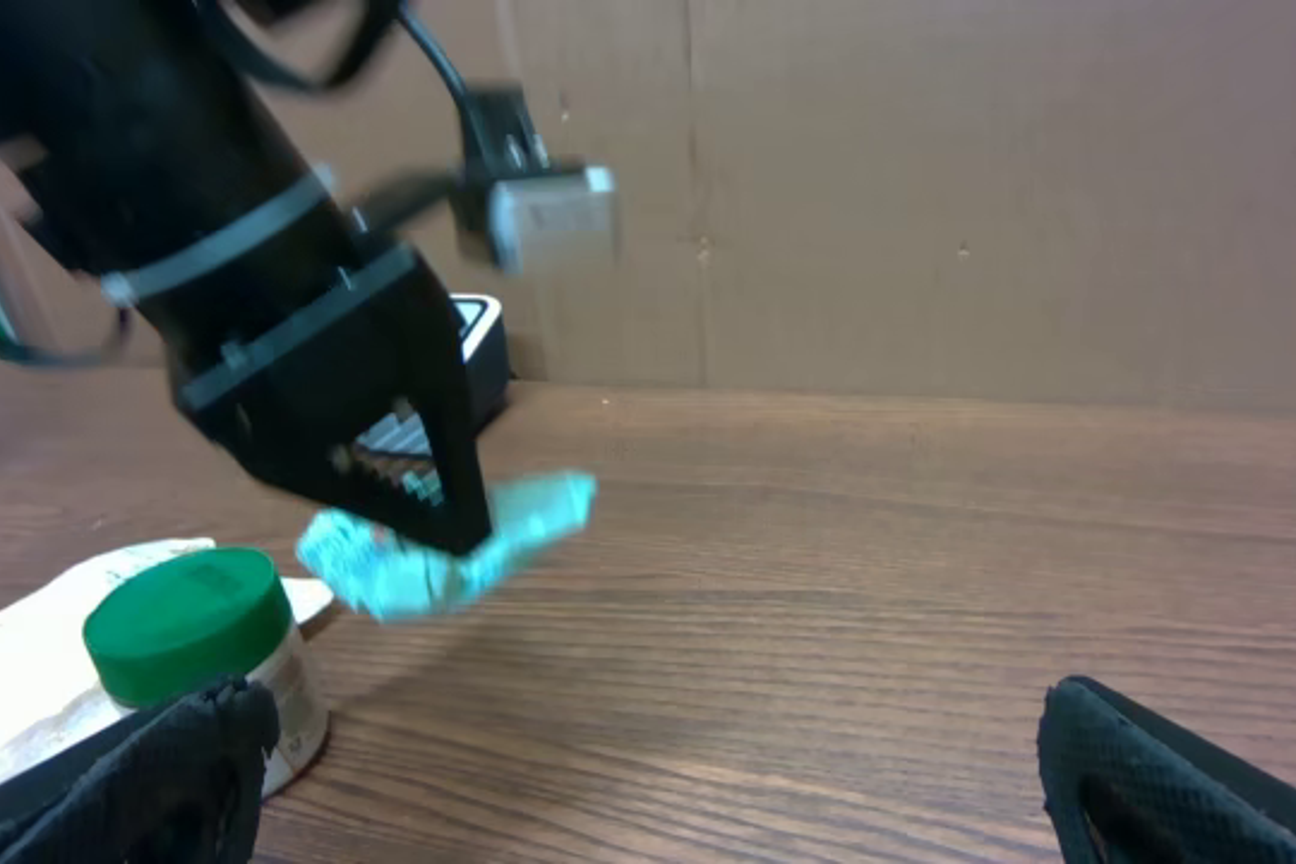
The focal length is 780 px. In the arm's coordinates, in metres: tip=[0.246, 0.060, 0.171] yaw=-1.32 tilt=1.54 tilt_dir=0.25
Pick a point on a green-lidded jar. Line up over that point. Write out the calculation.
Green-lidded jar: at (193, 625)
Where the gripper would land: below the image
Offset right in the image ≈ -0.179 m
Offset up in the image ≈ 0.147 m
Image right, in the arm's axes = (cos(yaw), sin(yaw)) = (cos(-1.32), sin(-1.32)) = (0.248, -0.969)
Image up, in the arm's axes = (-sin(yaw), cos(yaw)) = (0.969, 0.248)
Move = offset right × image right + offset up × image up = -0.179 × (0.248, -0.969) + 0.147 × (0.969, 0.248) = (0.098, 0.210) m
Goal = tip + move = (0.246, 0.060) + (0.098, 0.210) = (0.344, 0.270) m
Length of the move = √(0.098² + 0.210²) = 0.232 m
Already lined up (within 0.02 m)? 0.232 ≥ 0.02, so no
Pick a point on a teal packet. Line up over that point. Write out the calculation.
Teal packet: at (392, 577)
Where the gripper would land: below the image
Offset right in the image ≈ -0.101 m
Offset up in the image ≈ 0.146 m
Image right, in the arm's axes = (cos(yaw), sin(yaw)) = (cos(-1.32), sin(-1.32)) = (0.248, -0.969)
Image up, in the arm's axes = (-sin(yaw), cos(yaw)) = (0.969, 0.248)
Move = offset right × image right + offset up × image up = -0.101 × (0.248, -0.969) + 0.146 × (0.969, 0.248) = (0.116, 0.134) m
Goal = tip + move = (0.246, 0.060) + (0.116, 0.134) = (0.362, 0.194) m
Length of the move = √(0.116² + 0.134²) = 0.177 m
Already lined up (within 0.02 m)? 0.177 ≥ 0.02, so no
